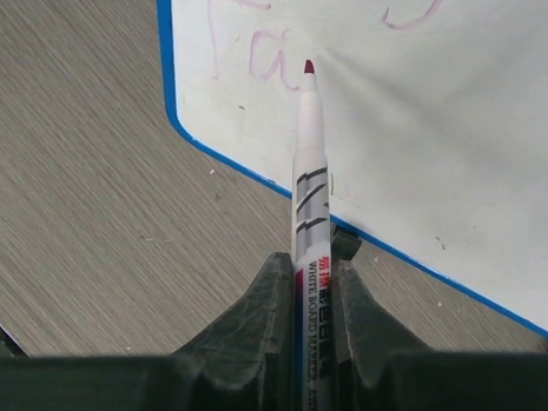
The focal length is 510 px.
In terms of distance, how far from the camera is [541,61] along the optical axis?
128 millimetres

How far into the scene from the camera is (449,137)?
0.170m

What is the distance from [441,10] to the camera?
132 mm

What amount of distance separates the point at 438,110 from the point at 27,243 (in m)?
0.261

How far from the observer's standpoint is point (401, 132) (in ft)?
0.592

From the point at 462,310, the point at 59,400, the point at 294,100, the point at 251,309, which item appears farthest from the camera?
the point at 462,310

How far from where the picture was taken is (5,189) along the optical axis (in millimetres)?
316

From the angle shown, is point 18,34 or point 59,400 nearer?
point 59,400

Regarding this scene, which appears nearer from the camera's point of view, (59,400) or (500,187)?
(59,400)

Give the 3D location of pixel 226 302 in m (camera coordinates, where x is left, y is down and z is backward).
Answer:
(0.027, 0.057, -0.306)

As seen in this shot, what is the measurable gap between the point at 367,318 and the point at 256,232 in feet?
0.655

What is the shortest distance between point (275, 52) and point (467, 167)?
8.0 cm

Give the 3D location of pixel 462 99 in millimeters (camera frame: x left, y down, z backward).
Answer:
(-59, -33, -153)

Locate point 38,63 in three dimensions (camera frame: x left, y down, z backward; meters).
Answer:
(0.130, -0.079, -0.296)

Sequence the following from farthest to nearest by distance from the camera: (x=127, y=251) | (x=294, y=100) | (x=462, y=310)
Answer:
(x=127, y=251), (x=462, y=310), (x=294, y=100)

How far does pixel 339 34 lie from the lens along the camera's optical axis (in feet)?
0.516

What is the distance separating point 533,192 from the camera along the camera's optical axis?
0.170 meters

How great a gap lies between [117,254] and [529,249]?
0.227 metres

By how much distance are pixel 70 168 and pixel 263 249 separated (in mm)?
121

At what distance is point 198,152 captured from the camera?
29.0 centimetres

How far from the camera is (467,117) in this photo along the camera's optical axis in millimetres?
158

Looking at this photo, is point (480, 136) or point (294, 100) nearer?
point (480, 136)

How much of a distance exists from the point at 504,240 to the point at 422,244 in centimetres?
4.3
